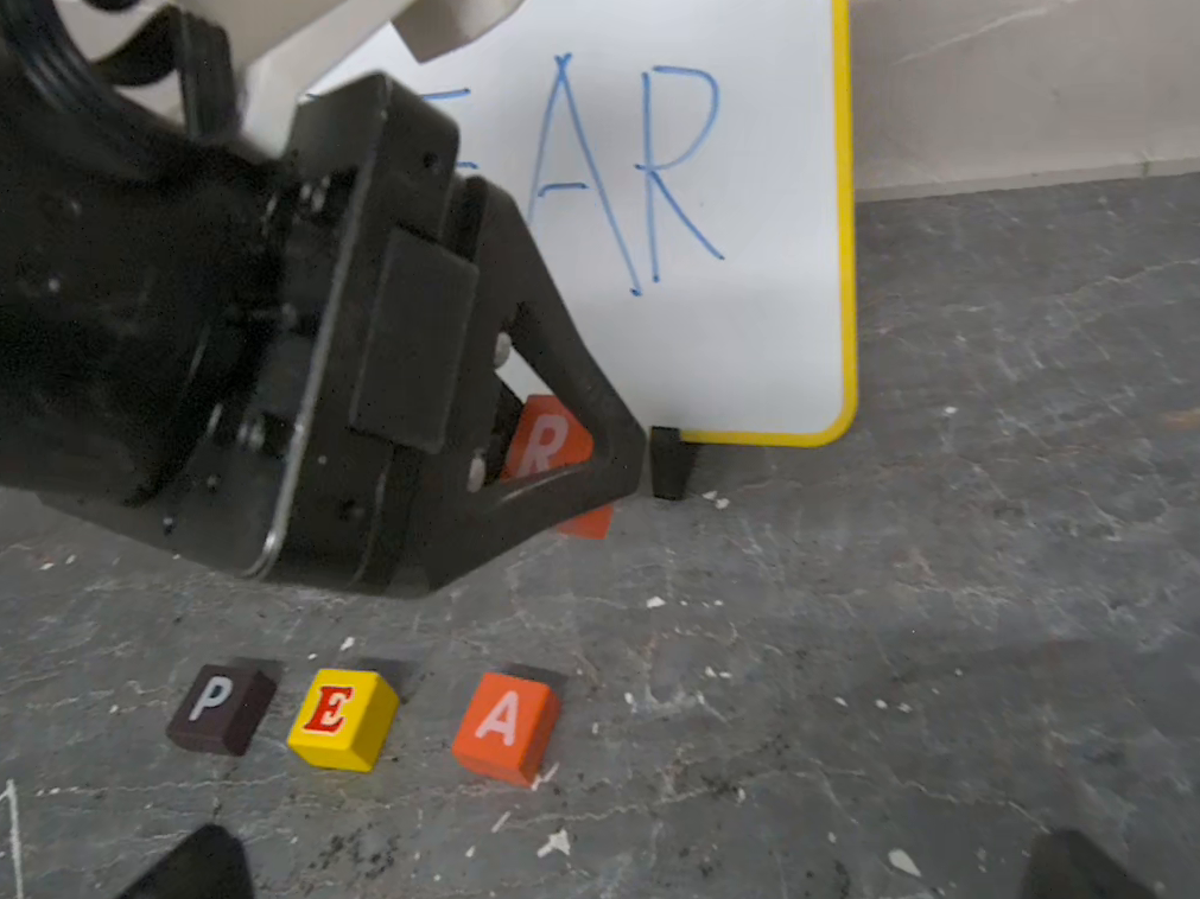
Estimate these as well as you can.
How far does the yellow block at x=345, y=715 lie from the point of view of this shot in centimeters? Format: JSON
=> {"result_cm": 30.0}
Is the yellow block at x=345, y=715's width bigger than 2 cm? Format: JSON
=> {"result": true}
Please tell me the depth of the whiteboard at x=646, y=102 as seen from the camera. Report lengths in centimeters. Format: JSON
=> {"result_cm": 30.5}
